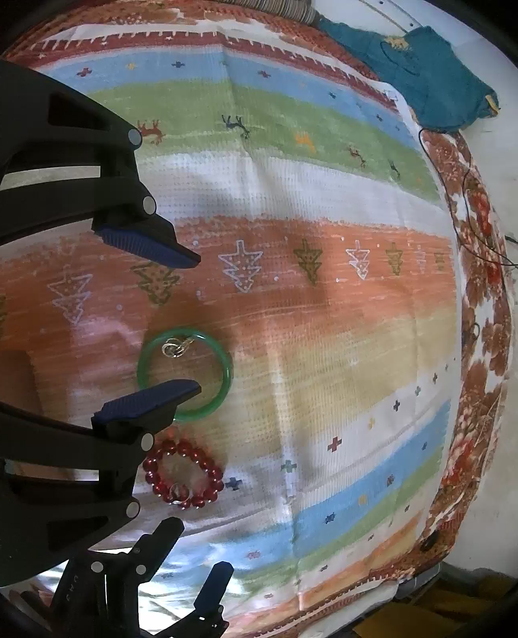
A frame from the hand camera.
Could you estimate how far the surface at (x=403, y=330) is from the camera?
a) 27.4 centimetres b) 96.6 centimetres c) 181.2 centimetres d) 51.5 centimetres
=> a
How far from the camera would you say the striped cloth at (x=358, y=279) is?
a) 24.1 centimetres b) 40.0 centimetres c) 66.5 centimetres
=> a
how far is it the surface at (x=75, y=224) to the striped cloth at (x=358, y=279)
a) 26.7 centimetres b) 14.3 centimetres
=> a
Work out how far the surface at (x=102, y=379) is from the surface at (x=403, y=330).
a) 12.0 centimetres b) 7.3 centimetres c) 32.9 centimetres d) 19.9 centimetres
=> c
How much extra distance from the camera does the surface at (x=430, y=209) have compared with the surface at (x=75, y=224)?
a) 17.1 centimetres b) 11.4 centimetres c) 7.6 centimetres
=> a
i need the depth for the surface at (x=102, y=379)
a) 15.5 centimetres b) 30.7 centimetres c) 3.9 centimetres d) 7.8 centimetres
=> a
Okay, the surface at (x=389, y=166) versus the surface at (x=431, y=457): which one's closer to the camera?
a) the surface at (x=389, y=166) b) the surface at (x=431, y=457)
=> a
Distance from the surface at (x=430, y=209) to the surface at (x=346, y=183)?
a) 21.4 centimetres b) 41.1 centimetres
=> a
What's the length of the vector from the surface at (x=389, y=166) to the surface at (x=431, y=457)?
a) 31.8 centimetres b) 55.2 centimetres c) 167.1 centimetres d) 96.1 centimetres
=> b
